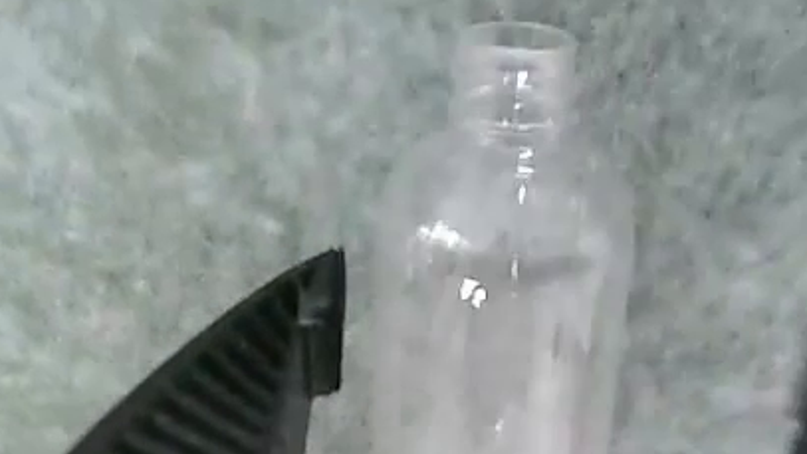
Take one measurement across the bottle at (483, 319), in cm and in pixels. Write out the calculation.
Actual size: about 4.9 cm
Edge pixels: (375, 317), (622, 322)
Size in pixels = sqrt((622 - 375)^2 + (322 - 317)^2) = 247 px
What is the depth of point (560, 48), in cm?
15.7
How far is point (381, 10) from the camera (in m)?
0.156
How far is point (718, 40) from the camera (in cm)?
15.6
